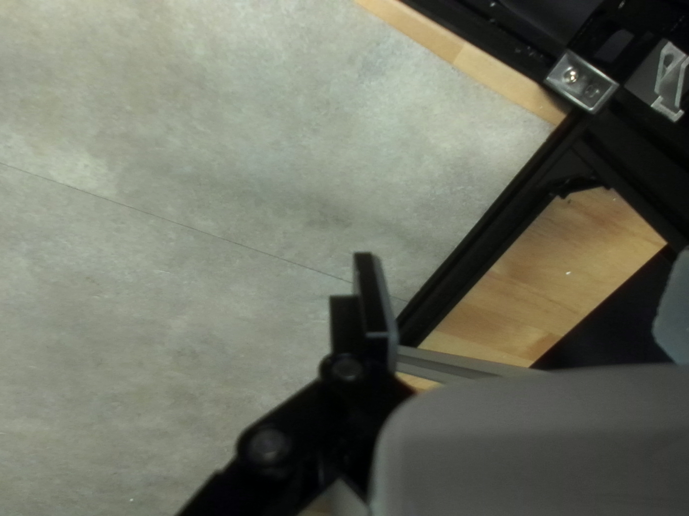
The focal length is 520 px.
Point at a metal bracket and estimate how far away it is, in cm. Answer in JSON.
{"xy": [581, 81], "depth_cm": 29.3}
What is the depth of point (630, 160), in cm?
26.4
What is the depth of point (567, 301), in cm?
42.3
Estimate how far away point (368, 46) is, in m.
0.277
